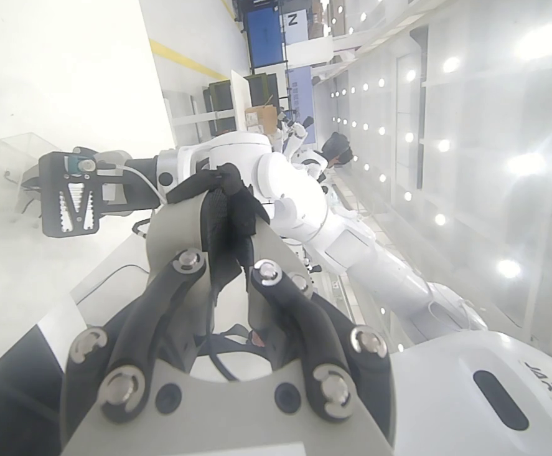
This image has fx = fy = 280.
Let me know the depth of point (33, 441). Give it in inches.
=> ~21.3 inches.
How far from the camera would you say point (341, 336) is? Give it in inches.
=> ~3.2 inches.
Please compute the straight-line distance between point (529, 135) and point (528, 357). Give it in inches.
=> ~200.7 inches.
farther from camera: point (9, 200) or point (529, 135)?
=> Point (529, 135).
